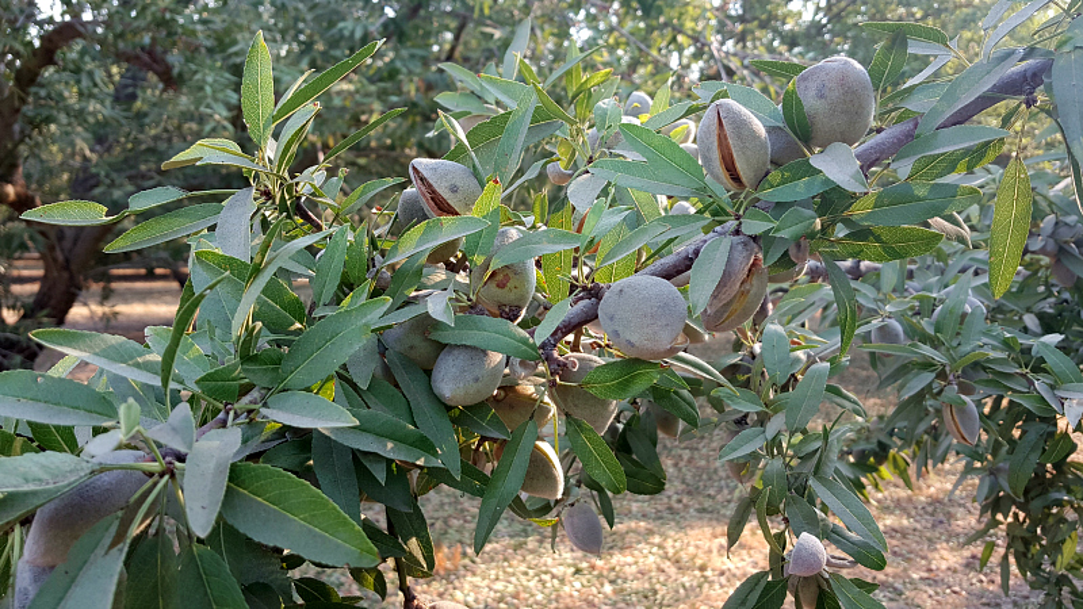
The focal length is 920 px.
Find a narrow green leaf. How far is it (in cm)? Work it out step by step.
Position in the image: (293, 517)
Edge pixels: (229, 483), (378, 562)
Span in the image = √((378 - 229)² + (562 - 483)²) = 169 px
Real span ≈ 4.8 cm
Distance = focal length × real span / span in the image = 920 × 4.8 / 169 = 26.1 cm
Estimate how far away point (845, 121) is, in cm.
36.0
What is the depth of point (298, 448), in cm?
33.1
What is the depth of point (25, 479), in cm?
25.7
